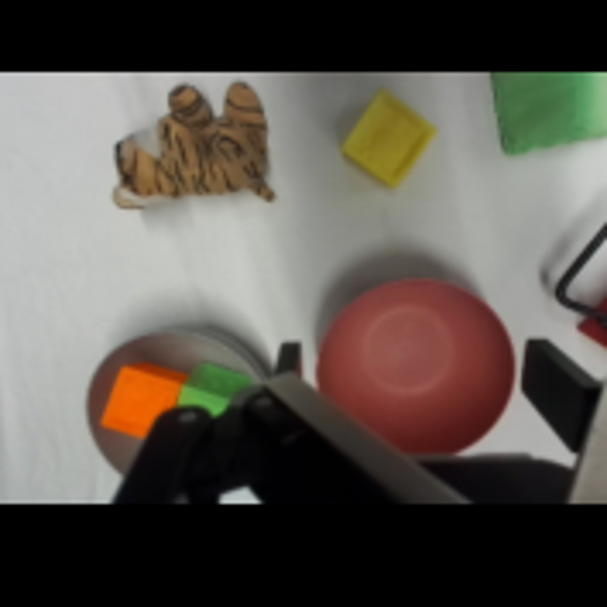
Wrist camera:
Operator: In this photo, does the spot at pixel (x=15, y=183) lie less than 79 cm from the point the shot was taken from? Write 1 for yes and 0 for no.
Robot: 1
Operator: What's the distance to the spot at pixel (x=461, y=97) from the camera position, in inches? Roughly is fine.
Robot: I'd say 14 in.
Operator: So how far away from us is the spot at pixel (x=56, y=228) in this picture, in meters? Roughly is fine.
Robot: About 0.43 m from the camera.
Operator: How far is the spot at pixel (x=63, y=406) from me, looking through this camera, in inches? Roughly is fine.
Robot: About 19 in from the camera.
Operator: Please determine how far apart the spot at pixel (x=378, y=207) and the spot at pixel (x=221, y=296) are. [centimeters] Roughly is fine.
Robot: Roughly 18 cm in a straight line.
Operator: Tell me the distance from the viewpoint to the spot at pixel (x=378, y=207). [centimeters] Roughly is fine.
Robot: It's 39 cm away.
